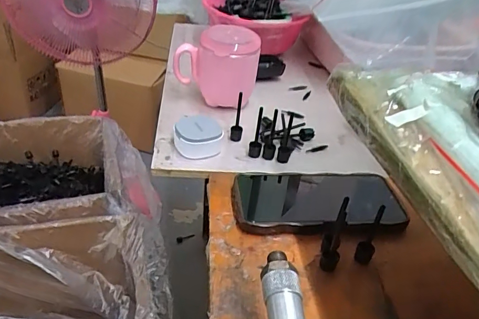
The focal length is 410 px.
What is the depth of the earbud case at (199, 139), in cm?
48.7
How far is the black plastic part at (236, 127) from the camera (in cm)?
49.3
